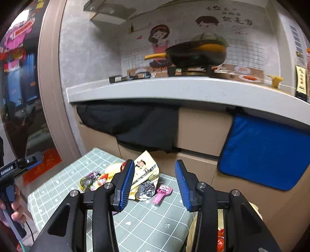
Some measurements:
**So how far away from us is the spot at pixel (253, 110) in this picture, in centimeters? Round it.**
22 cm

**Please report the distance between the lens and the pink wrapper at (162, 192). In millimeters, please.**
349 mm

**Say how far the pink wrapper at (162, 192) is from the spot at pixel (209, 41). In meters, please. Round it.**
0.56 m

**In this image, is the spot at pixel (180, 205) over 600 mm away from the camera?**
no

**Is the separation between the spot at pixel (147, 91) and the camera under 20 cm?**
no

